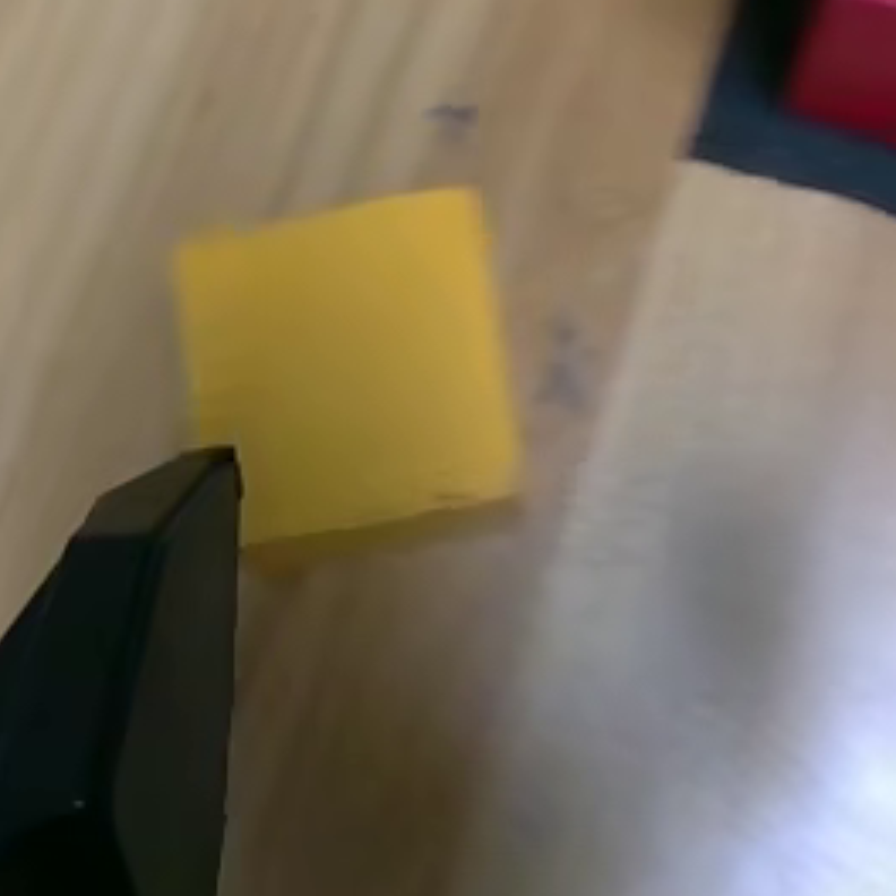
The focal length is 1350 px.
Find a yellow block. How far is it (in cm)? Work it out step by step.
Location: (344, 361)
Edge pixels: (318, 211), (385, 530)
Size in pixels = √((385 − 318)² + (530 − 211)²) = 326 px
Actual size ≈ 3.9 cm
Distance from the camera = focal length × actual size / size in pixels = 1350 × 3.9 / 326 = 16.2 cm
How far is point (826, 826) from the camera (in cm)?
18.1
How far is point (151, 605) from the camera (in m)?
0.092
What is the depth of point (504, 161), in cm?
20.3
